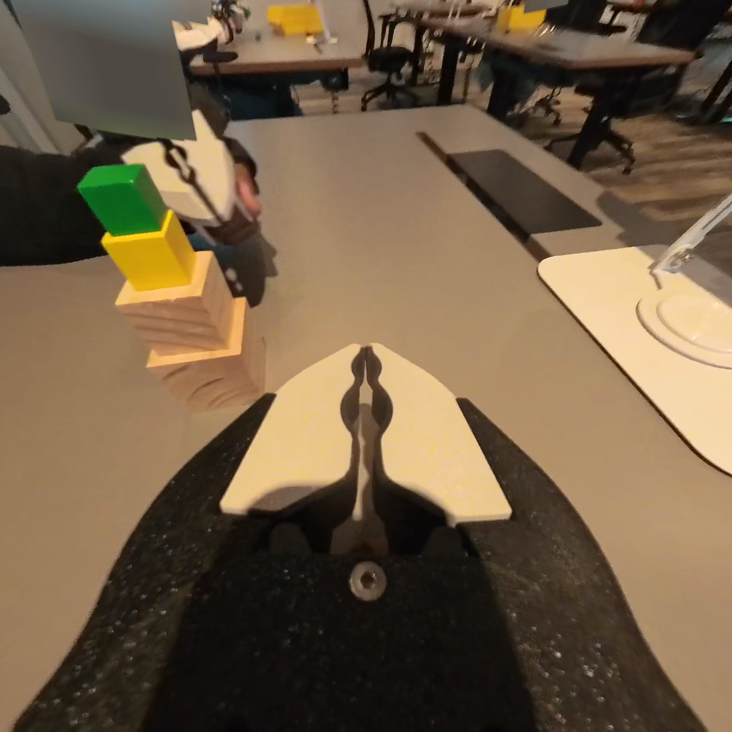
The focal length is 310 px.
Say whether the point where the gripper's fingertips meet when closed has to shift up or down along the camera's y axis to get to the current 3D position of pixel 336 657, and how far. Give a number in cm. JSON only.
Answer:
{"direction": "down", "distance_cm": 5.0}

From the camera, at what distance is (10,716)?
0.122m

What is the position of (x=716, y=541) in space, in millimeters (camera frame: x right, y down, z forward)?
(179, 90, 156)

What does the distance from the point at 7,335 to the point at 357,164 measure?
18.15 inches

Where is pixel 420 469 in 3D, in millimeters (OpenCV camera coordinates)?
(13, 24, 71)

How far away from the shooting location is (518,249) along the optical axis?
32.5 centimetres

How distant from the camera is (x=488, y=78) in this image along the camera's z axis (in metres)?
3.298

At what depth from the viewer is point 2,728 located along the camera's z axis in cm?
12.0

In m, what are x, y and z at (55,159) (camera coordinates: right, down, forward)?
(-0.288, -0.191, 0.285)

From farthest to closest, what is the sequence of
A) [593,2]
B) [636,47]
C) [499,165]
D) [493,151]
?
[593,2]
[636,47]
[493,151]
[499,165]

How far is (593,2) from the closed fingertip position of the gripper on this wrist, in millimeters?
4662

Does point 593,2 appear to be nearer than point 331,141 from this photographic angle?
No

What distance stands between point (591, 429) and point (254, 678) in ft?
0.731

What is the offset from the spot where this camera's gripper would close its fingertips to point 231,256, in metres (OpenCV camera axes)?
(-0.142, -0.105, 0.181)

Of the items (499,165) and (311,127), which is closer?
(499,165)

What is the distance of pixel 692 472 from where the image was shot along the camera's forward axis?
178 millimetres

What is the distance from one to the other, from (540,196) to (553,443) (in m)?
0.358

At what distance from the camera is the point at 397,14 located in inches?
125.58

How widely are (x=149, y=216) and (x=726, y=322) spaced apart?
15.21 inches

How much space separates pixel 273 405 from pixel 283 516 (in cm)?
3.5

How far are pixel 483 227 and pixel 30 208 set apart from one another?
0.454 metres

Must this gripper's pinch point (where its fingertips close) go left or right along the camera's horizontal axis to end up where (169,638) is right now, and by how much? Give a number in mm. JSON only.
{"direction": "left", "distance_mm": 27}

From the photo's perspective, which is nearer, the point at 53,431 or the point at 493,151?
the point at 53,431

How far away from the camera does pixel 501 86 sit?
251.0cm

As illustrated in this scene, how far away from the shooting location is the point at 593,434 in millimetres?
194

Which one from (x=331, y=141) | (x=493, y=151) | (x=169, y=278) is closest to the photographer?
(x=169, y=278)

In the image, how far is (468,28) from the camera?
2400 millimetres
